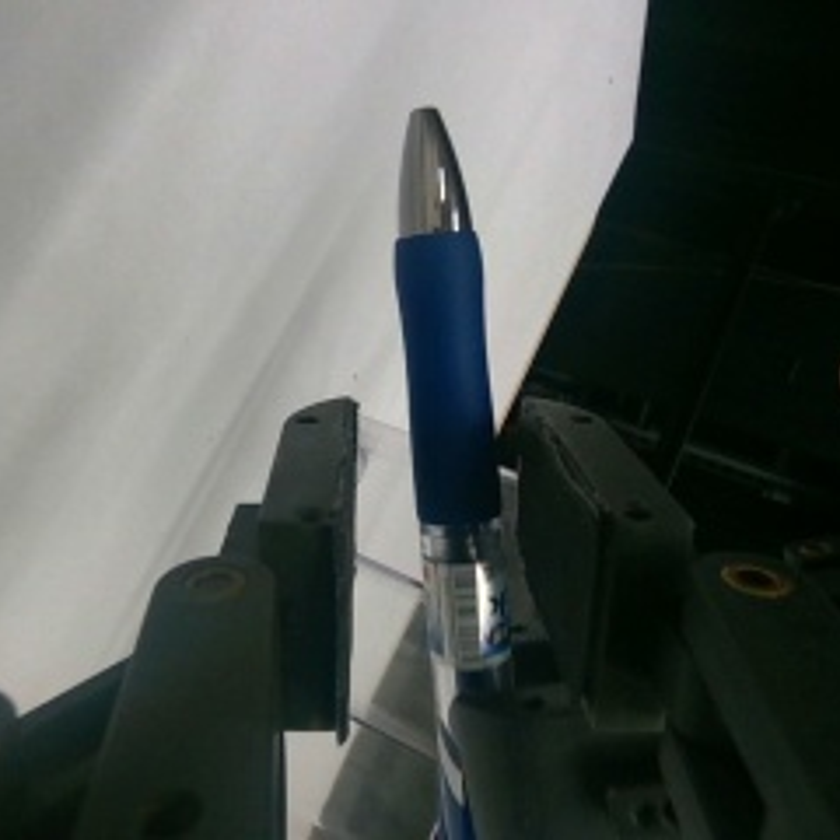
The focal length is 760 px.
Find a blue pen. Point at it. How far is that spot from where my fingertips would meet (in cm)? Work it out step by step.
Where the fingertips would meet: pixel (429, 463), depth: about 11.2 cm
Blue pen: pixel (439, 271), depth: about 9.5 cm
Ahead = object depth - fingertip depth = 9.5 - 11.2 = -1.7 cm
Right of the fingertips: about 0.0 cm
Down from the fingertips: about -2.5 cm
Straight-line distance = sqrt(ahead^2 + right^2 + down^2) = sqrt((-1.7)^2 + 0.0^2 + (-2.5)^2) = 3.0 cm
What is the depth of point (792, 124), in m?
1.300
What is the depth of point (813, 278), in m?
1.378
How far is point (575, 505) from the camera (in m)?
0.082
